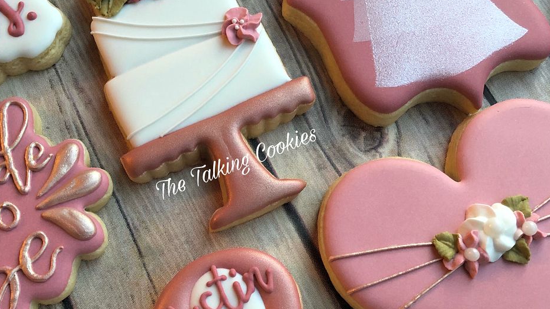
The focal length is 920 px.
If I'm looking through this camera, how far away is the rose gold piped line at column 377, row 251?
=> 28.2 centimetres
For this image, is pixel column 230, row 205 less than 20 centimetres away from the camera? Reply YES or NO.
=> NO
Taking depth into account, what's the distance between the rose gold piped line at column 377, row 251 and pixel column 230, row 205?
=> 4.8 centimetres
How much distance separates the camera from pixel column 511, row 260?
=> 28.0 centimetres
Tell me the distance between the camera and pixel column 206, row 270.
=> 28.1 centimetres
How far from the camera would you say pixel column 18, row 121 is?
=> 29.6 centimetres
